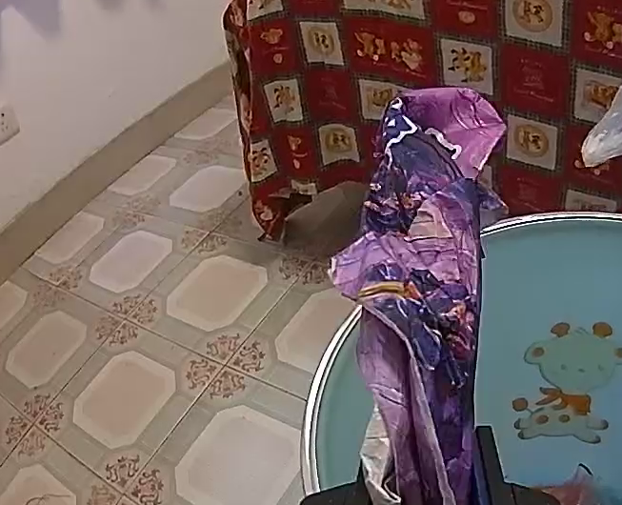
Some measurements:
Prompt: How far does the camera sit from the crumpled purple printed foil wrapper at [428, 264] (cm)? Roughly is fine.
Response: Somewhere near 11 cm.

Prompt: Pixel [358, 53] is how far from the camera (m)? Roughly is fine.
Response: 0.88 m, roughly.

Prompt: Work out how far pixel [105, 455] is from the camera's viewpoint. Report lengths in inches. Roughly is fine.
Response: Roughly 38 in.

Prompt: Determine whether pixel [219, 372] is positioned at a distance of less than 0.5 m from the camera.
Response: no

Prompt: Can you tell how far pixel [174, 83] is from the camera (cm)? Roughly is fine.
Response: Close to 183 cm.

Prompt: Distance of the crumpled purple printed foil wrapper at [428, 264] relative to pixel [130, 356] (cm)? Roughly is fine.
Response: Approximately 110 cm.

